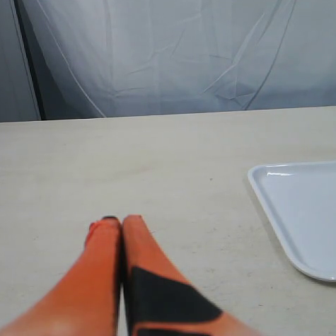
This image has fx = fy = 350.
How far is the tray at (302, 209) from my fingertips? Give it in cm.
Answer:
38.4cm.
